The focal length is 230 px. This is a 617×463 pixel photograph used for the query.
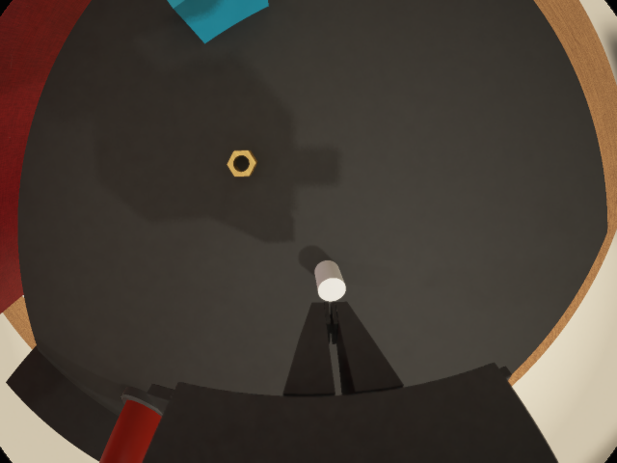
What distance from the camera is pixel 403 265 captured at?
17.7 cm

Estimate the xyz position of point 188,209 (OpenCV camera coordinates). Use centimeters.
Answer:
(-8.5, -1.5, 15.1)

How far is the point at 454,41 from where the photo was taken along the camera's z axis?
117mm

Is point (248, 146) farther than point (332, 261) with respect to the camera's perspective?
No

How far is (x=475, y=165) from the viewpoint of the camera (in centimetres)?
15.2

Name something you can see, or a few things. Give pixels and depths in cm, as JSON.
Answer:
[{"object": "nut", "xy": [234, 165], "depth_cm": 13.9}, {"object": "cap", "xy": [329, 281], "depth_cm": 14.6}]

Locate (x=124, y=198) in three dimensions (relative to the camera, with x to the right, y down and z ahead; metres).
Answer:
(-0.145, -0.026, 0.143)

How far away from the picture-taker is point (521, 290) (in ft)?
0.678

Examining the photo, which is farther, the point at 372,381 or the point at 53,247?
the point at 53,247

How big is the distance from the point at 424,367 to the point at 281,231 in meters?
0.242

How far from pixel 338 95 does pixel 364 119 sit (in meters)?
0.023

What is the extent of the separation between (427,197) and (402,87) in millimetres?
83

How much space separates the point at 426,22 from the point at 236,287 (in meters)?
0.259

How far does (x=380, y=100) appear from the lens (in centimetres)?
13.5

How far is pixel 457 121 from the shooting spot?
140 millimetres

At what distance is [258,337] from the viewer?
0.192 m

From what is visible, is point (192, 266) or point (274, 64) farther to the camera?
point (192, 266)

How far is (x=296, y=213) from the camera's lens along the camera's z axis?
0.157 meters
